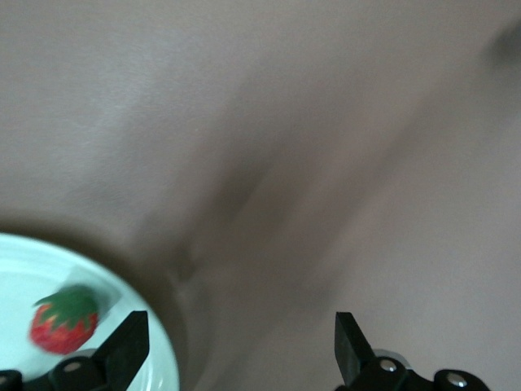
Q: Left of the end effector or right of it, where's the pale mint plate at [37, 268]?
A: left
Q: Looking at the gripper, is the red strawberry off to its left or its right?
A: left
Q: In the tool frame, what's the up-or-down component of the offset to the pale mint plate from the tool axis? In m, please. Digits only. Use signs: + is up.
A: +0.025
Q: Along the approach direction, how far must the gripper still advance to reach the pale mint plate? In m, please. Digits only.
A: 0.006
